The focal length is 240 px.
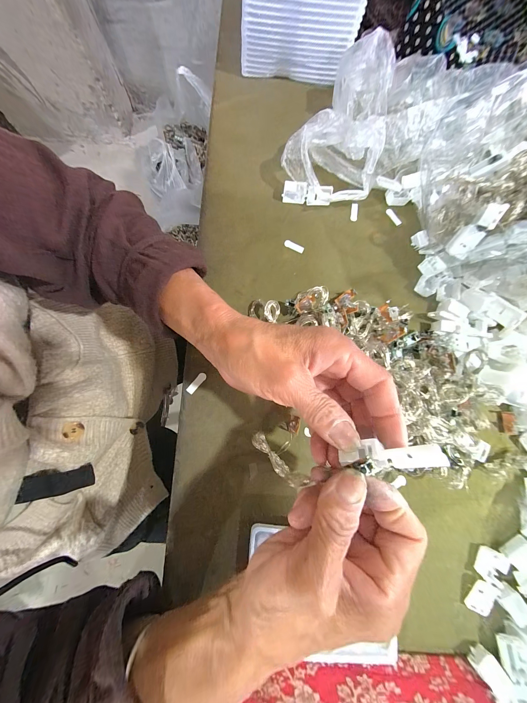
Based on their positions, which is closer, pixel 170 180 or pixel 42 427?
pixel 42 427

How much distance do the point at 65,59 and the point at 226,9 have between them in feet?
3.13

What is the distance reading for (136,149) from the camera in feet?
3.54

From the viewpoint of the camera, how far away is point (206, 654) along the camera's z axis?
143mm

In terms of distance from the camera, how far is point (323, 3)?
246 mm

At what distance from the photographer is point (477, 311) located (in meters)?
0.25

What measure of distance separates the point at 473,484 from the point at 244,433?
23.4 centimetres

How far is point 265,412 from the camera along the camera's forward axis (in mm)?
234

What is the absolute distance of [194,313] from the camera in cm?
18.0

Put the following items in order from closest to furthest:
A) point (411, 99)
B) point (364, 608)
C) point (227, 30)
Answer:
point (364, 608)
point (411, 99)
point (227, 30)

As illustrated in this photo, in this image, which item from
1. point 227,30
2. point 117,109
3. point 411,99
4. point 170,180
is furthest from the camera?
point 117,109

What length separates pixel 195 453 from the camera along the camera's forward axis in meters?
0.23

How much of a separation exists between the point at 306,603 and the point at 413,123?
423 mm

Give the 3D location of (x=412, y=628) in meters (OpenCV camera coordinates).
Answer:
(0.131, 0.244, 0.208)

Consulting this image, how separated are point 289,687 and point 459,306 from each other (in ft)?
1.23

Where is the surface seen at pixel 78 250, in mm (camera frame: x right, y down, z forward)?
(-163, -89, 208)

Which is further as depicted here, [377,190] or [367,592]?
[377,190]

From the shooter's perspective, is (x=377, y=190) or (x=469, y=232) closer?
(x=469, y=232)

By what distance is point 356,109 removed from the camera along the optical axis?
10.79 inches

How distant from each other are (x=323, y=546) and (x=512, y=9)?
70.8 cm

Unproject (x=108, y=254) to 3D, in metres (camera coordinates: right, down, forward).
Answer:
(-0.135, -0.084, 0.206)

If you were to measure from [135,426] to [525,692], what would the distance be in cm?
46.4

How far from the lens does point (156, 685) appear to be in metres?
0.15
